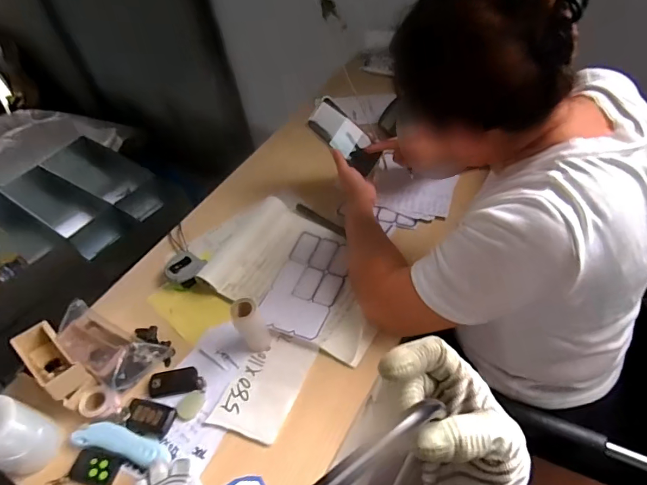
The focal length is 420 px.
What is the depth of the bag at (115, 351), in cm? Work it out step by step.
Edge pixels: (68, 307), (170, 359)
Physical size across the view: about 17.5 cm
Apparent size = sqrt((170 - 68)^2 + (359 - 307)^2) = 114 px
Distance = focal length * physical size / apparent size = 420 * 17.5 / 114 = 64.5 cm
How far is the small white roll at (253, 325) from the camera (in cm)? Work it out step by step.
Edge pixels: (238, 299), (262, 351)
Physical size across the view: about 8.6 cm
Apparent size = sqrt((262 - 238)^2 + (351 - 299)^2) = 57 px
Distance = focal length * physical size / apparent size = 420 * 8.6 / 57 = 63.4 cm
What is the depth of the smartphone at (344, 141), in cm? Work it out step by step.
Edge pixels: (315, 107), (375, 166)
Physical size across the view: about 15.8 cm
Apparent size = sqrt((375 - 315)^2 + (166 - 107)^2) = 84 px
Distance = focal length * physical size / apparent size = 420 * 15.8 / 84 = 79.0 cm
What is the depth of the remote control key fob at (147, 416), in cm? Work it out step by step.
Edge pixels: (128, 409), (174, 421)
Physical size across the view: about 6.7 cm
Apparent size = sqrt((174 - 128)^2 + (421 - 409)^2) = 48 px
Distance = focal length * physical size / apparent size = 420 * 6.7 / 48 = 58.6 cm
